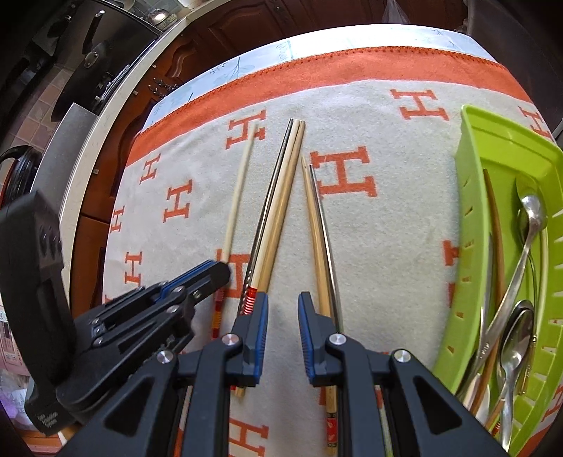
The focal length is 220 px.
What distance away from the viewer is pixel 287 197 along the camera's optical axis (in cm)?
16.4

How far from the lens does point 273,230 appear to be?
0.160 m

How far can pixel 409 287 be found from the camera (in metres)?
0.118

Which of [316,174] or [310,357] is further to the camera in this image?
[316,174]

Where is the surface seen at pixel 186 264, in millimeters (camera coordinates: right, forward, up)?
(-92, 192, -22)

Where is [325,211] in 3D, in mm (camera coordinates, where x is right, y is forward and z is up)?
(31, 150, 22)

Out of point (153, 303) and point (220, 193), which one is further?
point (220, 193)

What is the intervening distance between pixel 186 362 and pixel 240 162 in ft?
0.572

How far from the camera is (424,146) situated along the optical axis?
0.128 m

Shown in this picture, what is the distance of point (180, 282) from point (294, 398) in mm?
118

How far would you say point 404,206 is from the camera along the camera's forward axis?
129mm

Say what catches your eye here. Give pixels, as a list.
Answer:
- green basket (468,225)

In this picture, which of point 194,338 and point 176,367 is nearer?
point 176,367

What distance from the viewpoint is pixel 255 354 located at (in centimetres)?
7.3

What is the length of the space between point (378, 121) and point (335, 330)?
16.2cm

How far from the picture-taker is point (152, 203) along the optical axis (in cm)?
23.9

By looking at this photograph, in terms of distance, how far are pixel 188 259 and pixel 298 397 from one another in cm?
15.4

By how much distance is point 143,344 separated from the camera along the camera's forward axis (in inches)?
2.77
